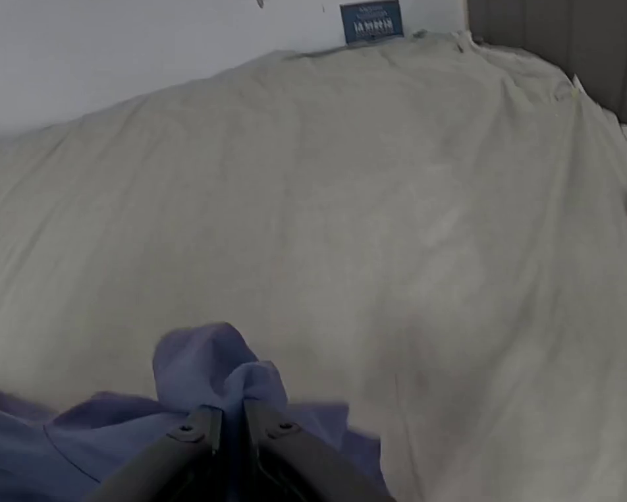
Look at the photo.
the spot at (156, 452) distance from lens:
2.8 in
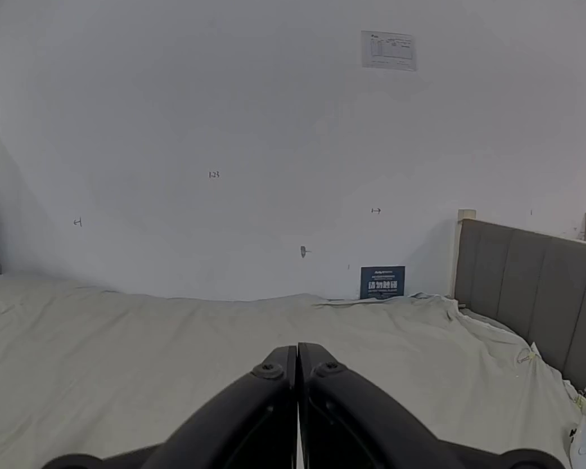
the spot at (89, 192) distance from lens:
46.7 in
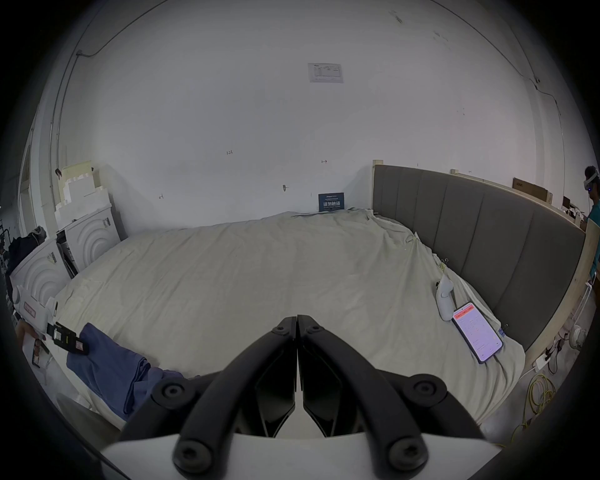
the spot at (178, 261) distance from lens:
26.1 in
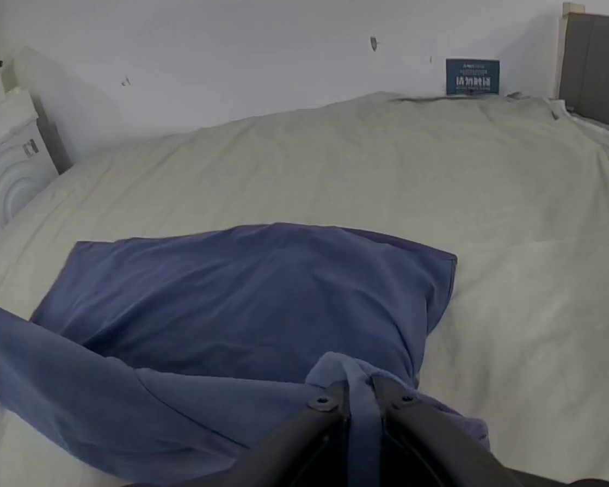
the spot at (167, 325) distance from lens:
13.0 in
